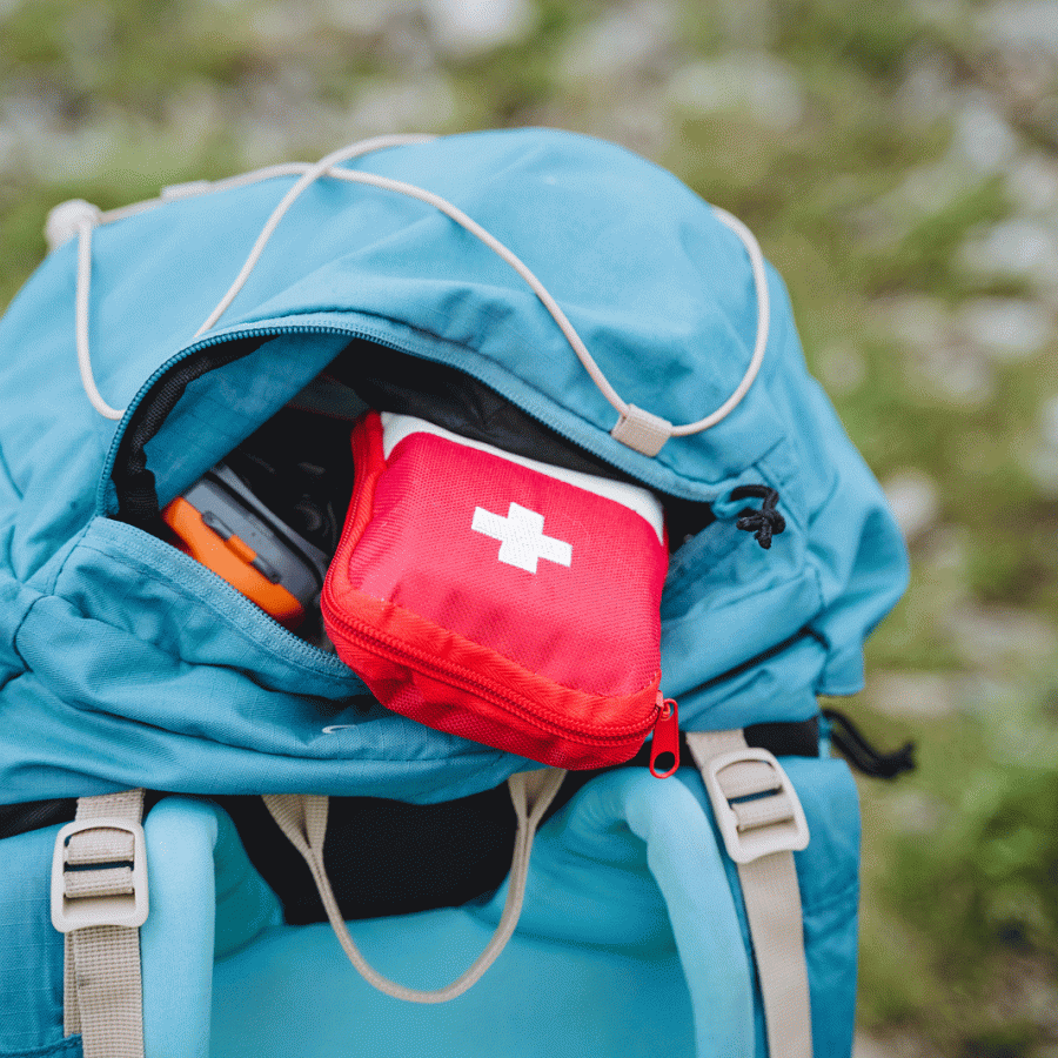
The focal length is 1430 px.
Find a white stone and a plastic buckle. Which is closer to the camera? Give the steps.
White stone: at (742, 88), depth ≈ 121.8 cm
Plastic buckle: at (104, 903), depth ≈ 52.2 cm
Compare the depths: 52.2 < 121.8
Answer: plastic buckle
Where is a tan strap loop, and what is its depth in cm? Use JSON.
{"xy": [310, 848], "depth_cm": 58.1}
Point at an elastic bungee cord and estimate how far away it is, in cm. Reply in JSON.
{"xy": [328, 165], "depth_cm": 63.0}
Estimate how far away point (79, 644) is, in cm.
53.5
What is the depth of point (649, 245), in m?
0.614
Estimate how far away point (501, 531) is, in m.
0.537
